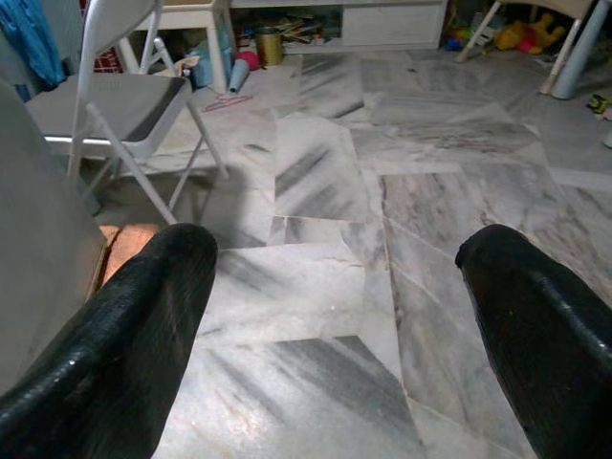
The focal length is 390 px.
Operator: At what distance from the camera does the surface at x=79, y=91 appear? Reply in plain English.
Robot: 750 mm.
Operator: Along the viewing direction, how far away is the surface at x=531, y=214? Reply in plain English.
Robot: 1204 mm, roughly.
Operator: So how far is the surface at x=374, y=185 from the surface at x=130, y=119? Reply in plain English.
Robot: Just about 778 mm.
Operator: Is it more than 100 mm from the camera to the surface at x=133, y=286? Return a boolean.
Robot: False
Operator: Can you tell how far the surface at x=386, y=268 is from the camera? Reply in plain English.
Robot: Maybe 1066 mm.
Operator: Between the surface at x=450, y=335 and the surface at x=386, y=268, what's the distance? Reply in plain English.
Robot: They're about 238 mm apart.
